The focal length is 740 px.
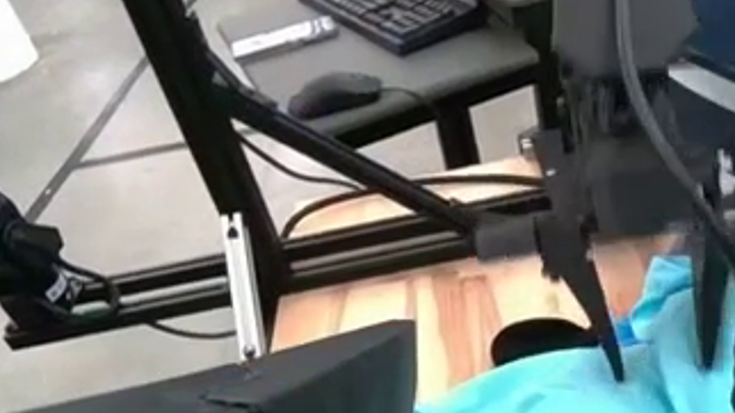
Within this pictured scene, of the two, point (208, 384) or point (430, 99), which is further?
point (430, 99)

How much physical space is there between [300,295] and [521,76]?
1.453 ft

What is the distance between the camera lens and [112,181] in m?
3.131

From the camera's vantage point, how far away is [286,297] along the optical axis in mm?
802

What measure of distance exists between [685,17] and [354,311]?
1.642 feet

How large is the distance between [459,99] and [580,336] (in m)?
0.465

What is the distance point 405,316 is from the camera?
72.3 cm

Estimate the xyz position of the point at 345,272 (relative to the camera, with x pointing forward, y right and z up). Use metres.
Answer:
(0.794, -0.019, -0.070)

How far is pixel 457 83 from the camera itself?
3.253 feet

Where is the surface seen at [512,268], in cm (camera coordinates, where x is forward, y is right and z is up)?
(73.8, 14.8, -6.3)

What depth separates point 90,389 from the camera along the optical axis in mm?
2195

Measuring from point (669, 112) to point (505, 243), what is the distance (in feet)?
0.367

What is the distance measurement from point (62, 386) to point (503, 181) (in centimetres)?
177.5

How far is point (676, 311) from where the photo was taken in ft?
1.363

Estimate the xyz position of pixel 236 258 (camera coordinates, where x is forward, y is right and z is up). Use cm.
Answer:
(74.7, -12.2, -5.1)

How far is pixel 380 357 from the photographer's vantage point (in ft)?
0.296

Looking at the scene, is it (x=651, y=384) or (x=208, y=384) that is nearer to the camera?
(x=208, y=384)

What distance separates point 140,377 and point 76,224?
93.5cm

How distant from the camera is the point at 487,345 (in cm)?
65.4

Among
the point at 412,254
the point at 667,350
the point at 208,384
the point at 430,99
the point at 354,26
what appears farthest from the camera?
the point at 354,26

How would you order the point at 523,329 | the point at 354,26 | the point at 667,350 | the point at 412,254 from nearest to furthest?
the point at 667,350 < the point at 523,329 < the point at 412,254 < the point at 354,26

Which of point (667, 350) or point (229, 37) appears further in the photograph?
point (229, 37)

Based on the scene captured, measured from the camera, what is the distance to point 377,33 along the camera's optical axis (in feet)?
3.822
